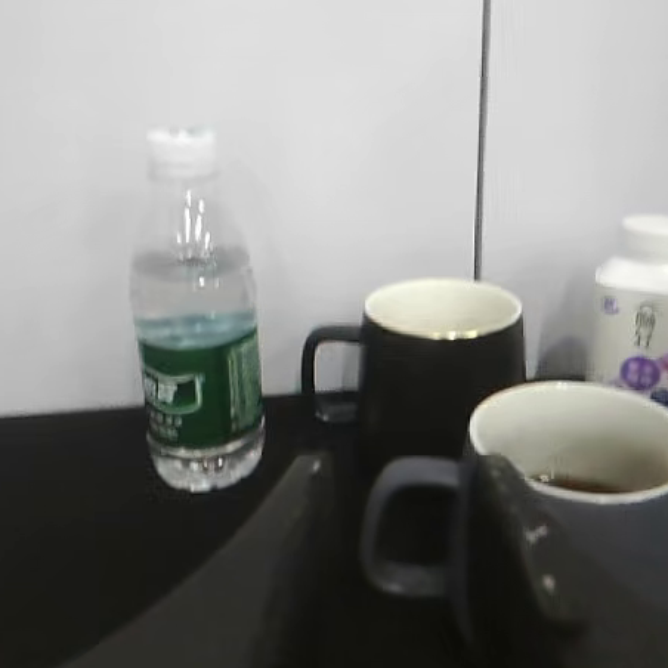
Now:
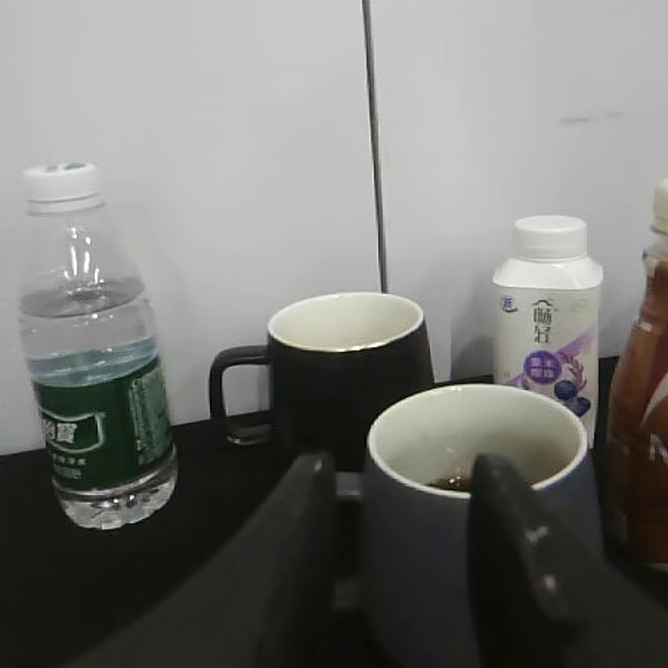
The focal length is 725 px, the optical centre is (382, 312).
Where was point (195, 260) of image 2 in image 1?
[295, 236]
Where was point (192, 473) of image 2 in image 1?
[277, 445]
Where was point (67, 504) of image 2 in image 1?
[159, 462]
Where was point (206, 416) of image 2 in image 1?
[296, 389]
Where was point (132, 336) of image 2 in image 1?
[235, 305]
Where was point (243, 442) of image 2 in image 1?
[330, 419]
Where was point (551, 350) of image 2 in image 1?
[652, 357]
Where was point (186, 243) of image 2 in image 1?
[289, 218]
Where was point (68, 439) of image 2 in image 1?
[168, 400]
